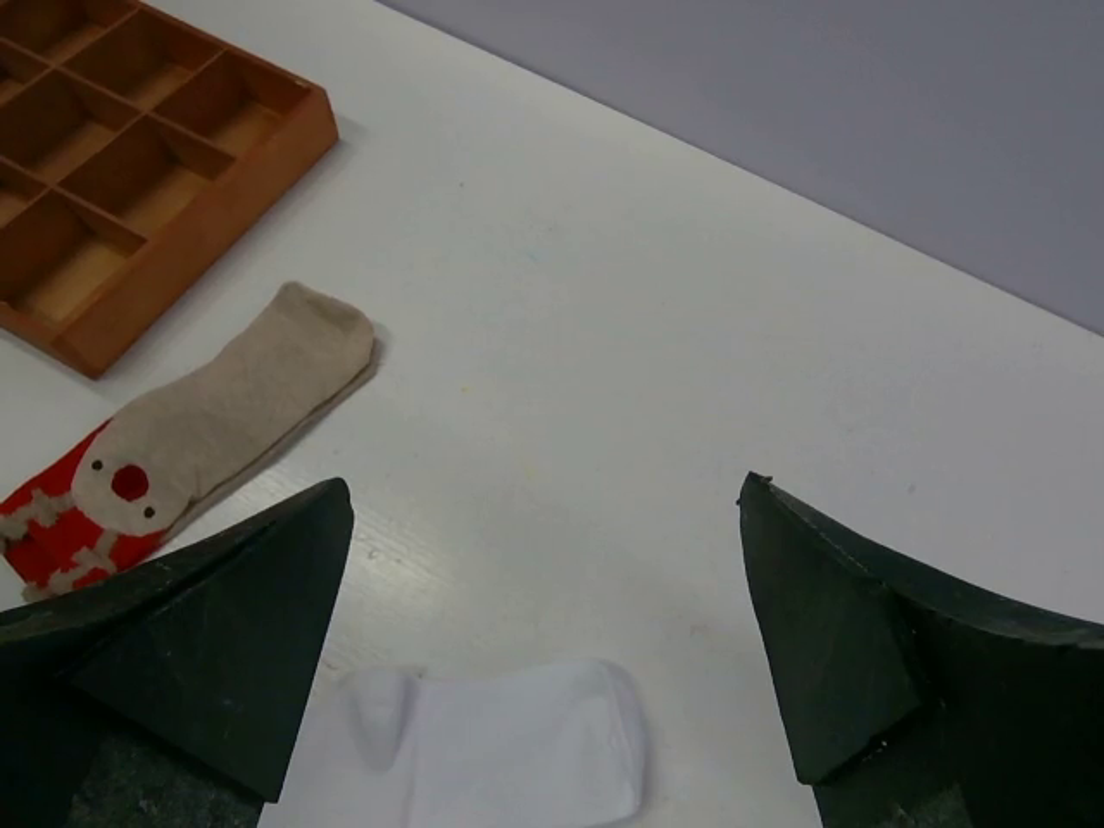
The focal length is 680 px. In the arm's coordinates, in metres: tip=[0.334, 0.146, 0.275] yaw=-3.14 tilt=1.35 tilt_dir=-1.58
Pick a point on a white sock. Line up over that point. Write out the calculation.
White sock: pixel (501, 742)
Going straight down, the gripper lands at: (526, 656)
Offset right in the picture ~ -0.012 m
Offset up in the picture ~ -0.045 m
Picture right, in the arm's axes = (cos(yaw), sin(yaw)) = (cos(-3.14), sin(-3.14)) = (-1.000, -0.002)
Picture up, in the arm's axes = (-sin(yaw), cos(yaw)) = (0.002, -1.000)
Move = offset right * picture right + offset up * picture up = -0.012 * (-1.000, -0.002) + (-0.045) * (0.002, -1.000) = (0.012, 0.045) m
New position = tip + move = (0.334, 0.146) + (0.012, 0.045) = (0.346, 0.191) m
Distance to move = sqrt(0.012**2 + 0.045**2) = 0.047 m
Lined up before moving (within 0.02 m)? 0.047 >= 0.02, so no
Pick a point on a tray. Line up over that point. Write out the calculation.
Tray: pixel (207, 242)
Going straight down, the gripper lands at: (526, 656)
Offset right in the picture ~ -0.231 m
Offset up in the picture ~ 0.263 m
Picture right, in the arm's axes = (cos(yaw), sin(yaw)) = (cos(-3.14), sin(-3.14)) = (-1.000, -0.002)
Picture up, in the arm's axes = (-sin(yaw), cos(yaw)) = (0.002, -1.000)
Move = offset right * picture right + offset up * picture up = -0.231 * (-1.000, -0.002) + 0.263 * (0.002, -1.000) = (0.232, -0.263) m
New position = tip + move = (0.334, 0.146) + (0.232, -0.263) = (0.566, -0.117) m
Distance to move = sqrt(0.232**2 + (-0.263)**2) = 0.351 m
Lined up before moving (within 0.02 m)? 0.351 >= 0.02, so no
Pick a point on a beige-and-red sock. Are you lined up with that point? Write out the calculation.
Beige-and-red sock: pixel (207, 430)
Going straight down, the gripper lands at: (526, 656)
Offset right in the picture ~ -0.199 m
Offset up in the picture ~ 0.124 m
Picture right, in the arm's axes = (cos(yaw), sin(yaw)) = (cos(-3.14), sin(-3.14)) = (-1.000, -0.002)
Picture up, in the arm's axes = (-sin(yaw), cos(yaw)) = (0.002, -1.000)
Move = offset right * picture right + offset up * picture up = -0.199 * (-1.000, -0.002) + 0.124 * (0.002, -1.000) = (0.199, -0.124) m
New position = tip + move = (0.334, 0.146) + (0.199, -0.124) = (0.533, 0.022) m
Distance to move = sqrt(0.199**2 + (-0.124)**2) = 0.234 m
Lined up (within 0.02 m)? 0.234 >= 0.02, so no
